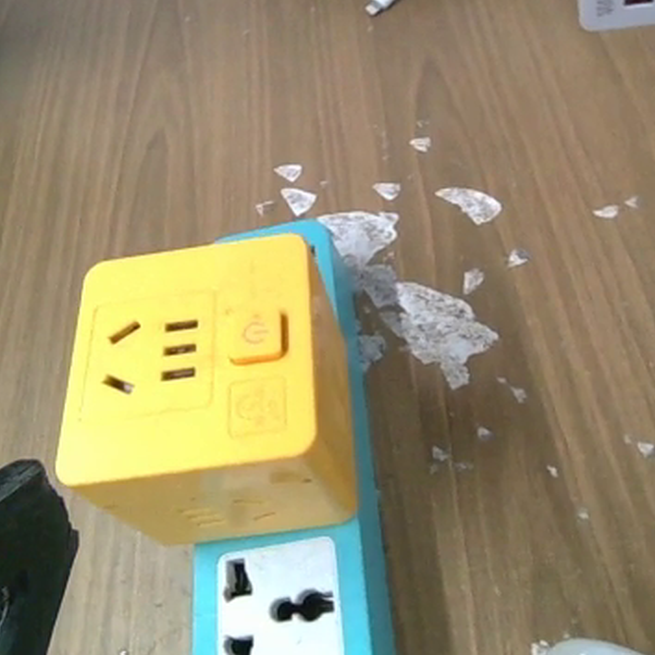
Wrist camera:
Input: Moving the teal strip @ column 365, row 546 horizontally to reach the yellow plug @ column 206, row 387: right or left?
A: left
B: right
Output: A
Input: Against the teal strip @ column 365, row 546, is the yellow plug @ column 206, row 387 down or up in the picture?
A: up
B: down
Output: A
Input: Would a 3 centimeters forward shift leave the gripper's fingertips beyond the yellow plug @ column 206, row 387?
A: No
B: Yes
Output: A
